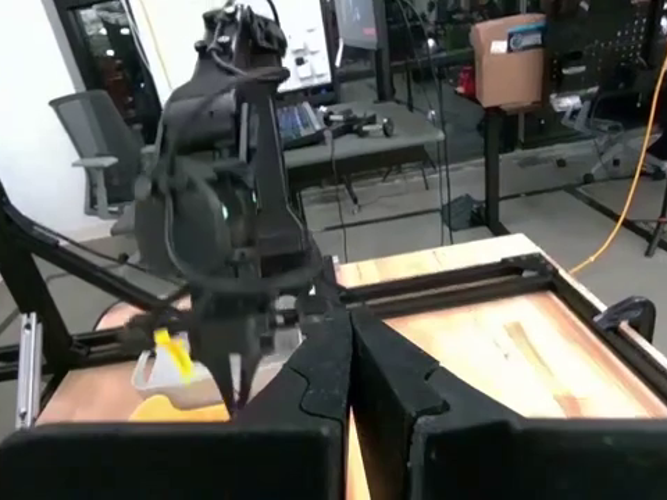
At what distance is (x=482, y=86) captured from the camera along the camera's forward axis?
2.165 meters

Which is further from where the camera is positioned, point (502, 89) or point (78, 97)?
point (78, 97)

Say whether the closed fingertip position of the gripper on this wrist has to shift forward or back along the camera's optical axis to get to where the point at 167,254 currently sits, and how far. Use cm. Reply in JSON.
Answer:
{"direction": "forward", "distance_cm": 18.9}

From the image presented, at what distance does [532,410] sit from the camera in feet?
1.569

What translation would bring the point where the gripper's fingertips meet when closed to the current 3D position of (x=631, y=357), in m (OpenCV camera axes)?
(0.324, 0.101, 0.400)

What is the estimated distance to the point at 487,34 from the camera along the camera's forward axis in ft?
6.717

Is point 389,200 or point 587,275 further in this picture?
point 389,200

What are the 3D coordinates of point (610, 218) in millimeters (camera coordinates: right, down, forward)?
(1552, -176, 2587)

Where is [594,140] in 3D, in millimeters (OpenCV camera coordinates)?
(1919, -806, 3396)

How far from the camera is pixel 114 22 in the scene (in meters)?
3.049

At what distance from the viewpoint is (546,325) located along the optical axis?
59.2 centimetres

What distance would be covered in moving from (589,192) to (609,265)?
912 millimetres

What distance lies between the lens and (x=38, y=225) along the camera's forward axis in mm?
580

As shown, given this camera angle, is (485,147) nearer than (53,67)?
Yes

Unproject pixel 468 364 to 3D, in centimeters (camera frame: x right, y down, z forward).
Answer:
(16.3, 13.9, 55.2)

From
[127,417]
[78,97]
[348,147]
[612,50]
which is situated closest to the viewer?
[127,417]

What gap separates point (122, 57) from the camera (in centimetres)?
314.2

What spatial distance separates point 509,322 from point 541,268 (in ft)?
0.406

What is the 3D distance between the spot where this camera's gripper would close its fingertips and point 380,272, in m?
0.667

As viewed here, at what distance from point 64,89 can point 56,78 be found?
8.5 cm

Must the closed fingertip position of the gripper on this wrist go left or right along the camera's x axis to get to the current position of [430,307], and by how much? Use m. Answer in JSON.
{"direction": "right", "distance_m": 0.134}

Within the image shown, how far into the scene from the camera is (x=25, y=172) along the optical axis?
2802 mm

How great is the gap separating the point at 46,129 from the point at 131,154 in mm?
726

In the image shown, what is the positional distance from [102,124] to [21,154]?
0.657 meters

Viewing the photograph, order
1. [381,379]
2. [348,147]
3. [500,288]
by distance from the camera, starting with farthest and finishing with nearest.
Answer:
[348,147] → [500,288] → [381,379]

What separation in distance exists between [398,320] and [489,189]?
7.208 feet

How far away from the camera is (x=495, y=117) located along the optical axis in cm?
239.0
